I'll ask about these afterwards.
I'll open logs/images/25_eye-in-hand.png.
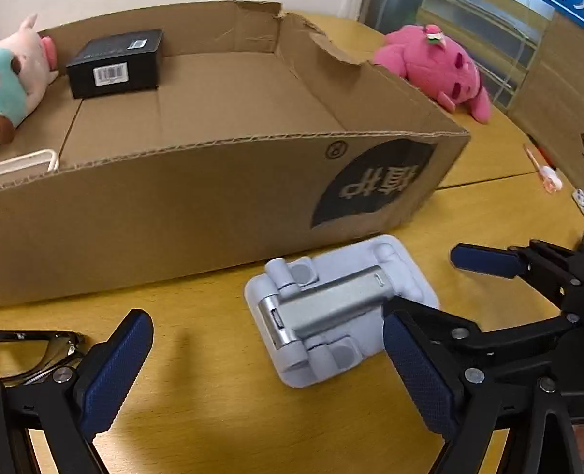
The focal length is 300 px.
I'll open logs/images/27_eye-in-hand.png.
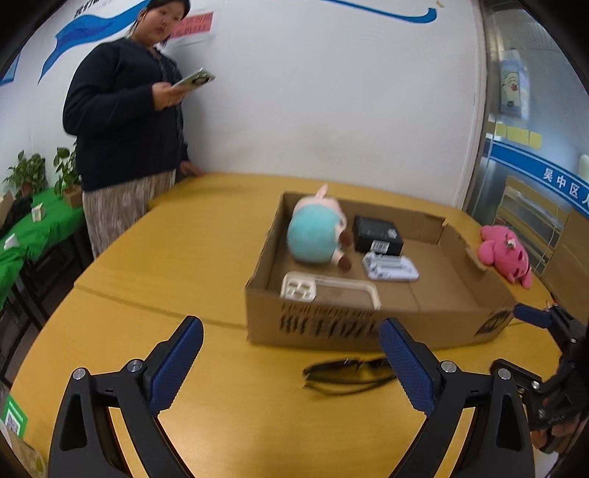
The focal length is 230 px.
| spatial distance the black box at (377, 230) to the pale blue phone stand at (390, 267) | 0.096 m |
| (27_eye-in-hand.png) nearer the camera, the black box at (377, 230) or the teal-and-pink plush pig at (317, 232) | the teal-and-pink plush pig |
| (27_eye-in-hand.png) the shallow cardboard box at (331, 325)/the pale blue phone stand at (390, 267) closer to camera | the shallow cardboard box |
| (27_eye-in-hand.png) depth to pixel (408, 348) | 0.081 m |
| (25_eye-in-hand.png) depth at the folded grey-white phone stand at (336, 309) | 0.139 m |
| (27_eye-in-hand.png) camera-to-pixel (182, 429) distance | 0.158 m |
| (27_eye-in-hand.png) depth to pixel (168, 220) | 0.521 m |
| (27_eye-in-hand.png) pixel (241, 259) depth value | 0.415 m |
